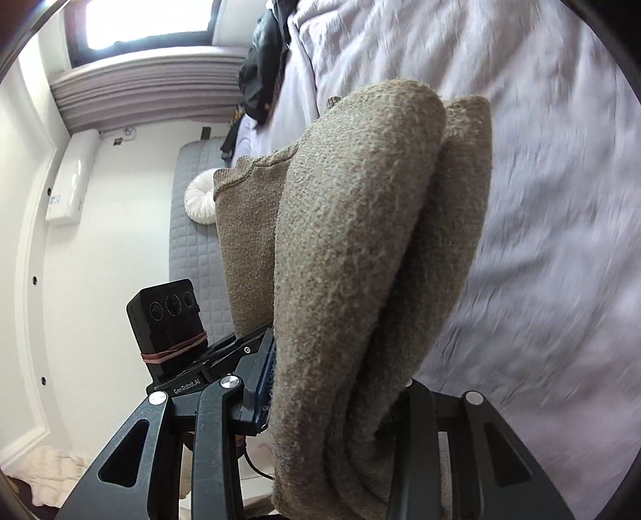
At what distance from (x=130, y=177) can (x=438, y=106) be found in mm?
2379

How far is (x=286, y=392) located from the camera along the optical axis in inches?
2.40

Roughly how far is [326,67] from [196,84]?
1807 millimetres

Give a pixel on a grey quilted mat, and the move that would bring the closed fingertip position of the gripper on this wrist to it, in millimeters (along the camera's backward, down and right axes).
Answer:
[192, 223], offset (-1385, -370, -842)

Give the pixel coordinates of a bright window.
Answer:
(148, 20)

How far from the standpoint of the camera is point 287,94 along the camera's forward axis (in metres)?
0.547

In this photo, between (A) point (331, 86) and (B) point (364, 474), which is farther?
(A) point (331, 86)

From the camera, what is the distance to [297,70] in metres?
0.480

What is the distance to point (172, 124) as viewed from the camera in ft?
5.820

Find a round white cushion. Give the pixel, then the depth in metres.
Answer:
(200, 199), 1.436 metres

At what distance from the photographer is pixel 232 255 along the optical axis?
19.1cm

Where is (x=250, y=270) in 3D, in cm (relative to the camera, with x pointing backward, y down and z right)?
(-17.9, -0.1, -4.8)

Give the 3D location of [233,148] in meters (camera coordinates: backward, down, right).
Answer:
(-1.453, -0.841, -0.555)

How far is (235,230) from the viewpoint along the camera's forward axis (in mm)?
191

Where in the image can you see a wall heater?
(69, 180)

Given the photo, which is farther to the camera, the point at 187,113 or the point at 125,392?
the point at 187,113

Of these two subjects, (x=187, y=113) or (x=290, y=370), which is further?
(x=187, y=113)

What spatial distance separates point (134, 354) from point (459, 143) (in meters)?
2.024

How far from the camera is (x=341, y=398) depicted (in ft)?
0.204

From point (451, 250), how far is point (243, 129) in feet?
4.824

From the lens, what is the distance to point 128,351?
1.375m
